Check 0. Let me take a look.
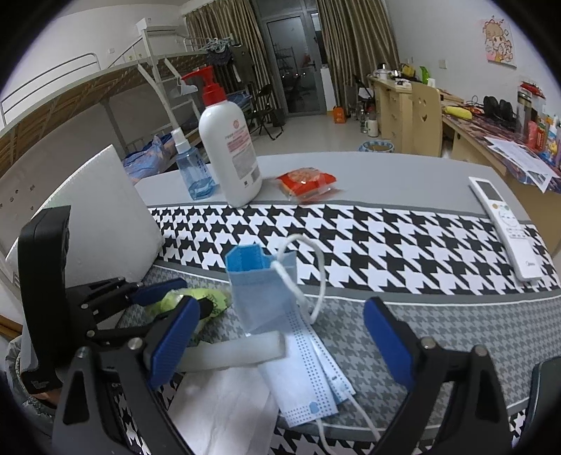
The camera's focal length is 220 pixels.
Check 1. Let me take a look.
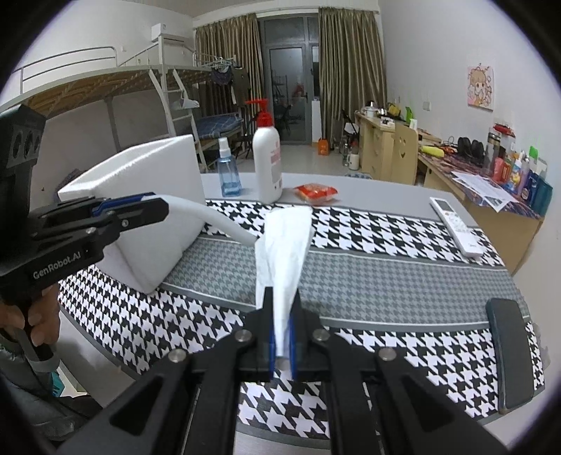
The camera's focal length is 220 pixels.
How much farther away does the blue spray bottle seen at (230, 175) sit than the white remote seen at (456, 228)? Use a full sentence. The front-to-back separation from the white remote seen at (456, 228) back to the blue spray bottle seen at (230, 175) is 5.5 in.
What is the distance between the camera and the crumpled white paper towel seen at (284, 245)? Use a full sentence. The range from the camera to the crumpled white paper towel seen at (284, 245) is 5.0 in.
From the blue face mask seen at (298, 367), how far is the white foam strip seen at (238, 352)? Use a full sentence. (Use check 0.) The Euclidean distance from the blue face mask seen at (298, 367) to the white foam strip seen at (238, 352) measures 1.8 in.
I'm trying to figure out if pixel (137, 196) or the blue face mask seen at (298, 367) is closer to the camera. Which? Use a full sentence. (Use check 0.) Of pixel (137, 196) and the blue face mask seen at (298, 367), the one in front from the camera's view is the blue face mask seen at (298, 367).
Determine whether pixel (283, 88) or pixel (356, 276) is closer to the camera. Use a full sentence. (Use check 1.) Looking at pixel (283, 88) and pixel (356, 276), the camera sits closer to pixel (356, 276).
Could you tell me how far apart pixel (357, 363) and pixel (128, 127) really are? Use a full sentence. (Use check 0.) The distance separating pixel (357, 363) and pixel (128, 127) is roughly 119.8 in.
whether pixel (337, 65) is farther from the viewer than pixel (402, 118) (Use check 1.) Yep
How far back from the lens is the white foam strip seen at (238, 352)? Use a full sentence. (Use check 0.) From where the picture was taken, the white foam strip seen at (238, 352) is about 5.6 in away.
